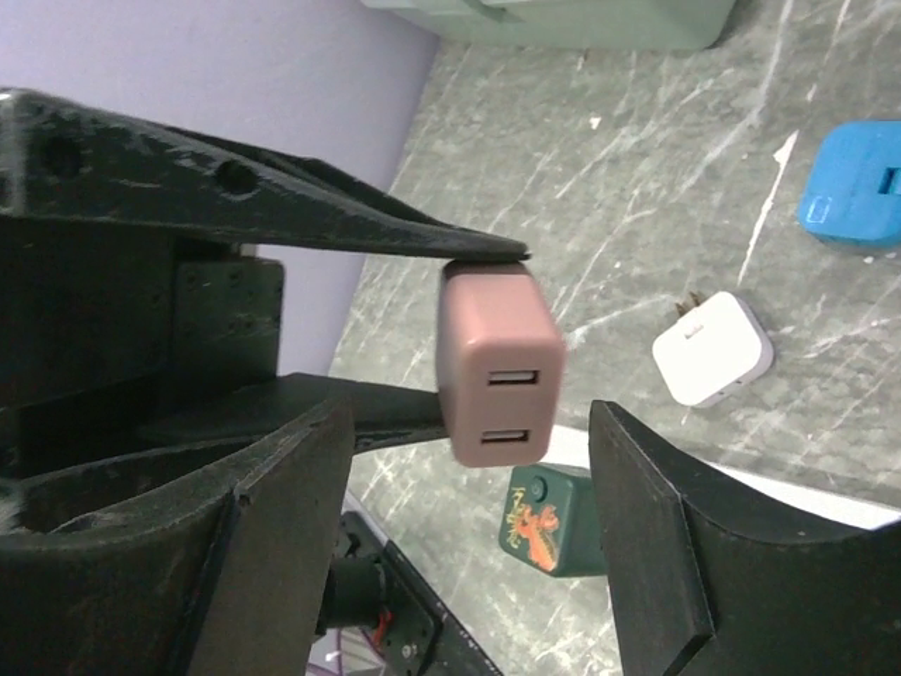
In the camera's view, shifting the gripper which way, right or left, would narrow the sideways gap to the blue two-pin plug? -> Right.
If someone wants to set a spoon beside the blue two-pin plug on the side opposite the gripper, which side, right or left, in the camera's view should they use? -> Right.
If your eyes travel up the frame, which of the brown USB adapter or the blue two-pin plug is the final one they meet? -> The blue two-pin plug.
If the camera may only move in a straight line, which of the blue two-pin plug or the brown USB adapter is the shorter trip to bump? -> The brown USB adapter.
